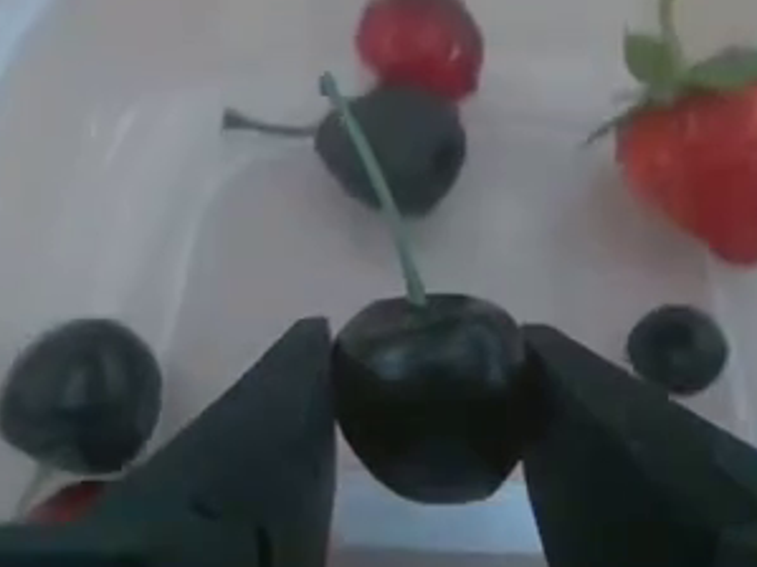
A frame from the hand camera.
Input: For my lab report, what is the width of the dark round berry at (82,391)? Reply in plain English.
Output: The dark round berry at (82,391) has a width of 2.4 centimeters.
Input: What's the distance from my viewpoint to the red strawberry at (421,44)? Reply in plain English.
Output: The distance from the camera to the red strawberry at (421,44) is 16.7 centimeters.
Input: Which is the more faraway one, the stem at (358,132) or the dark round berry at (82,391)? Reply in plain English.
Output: Of the pair the stem at (358,132) and the dark round berry at (82,391), the one farther out is the stem.
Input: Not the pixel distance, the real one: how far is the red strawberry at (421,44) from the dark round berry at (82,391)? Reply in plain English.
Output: Between the red strawberry at (421,44) and the dark round berry at (82,391), the distance is 9.4 centimeters.
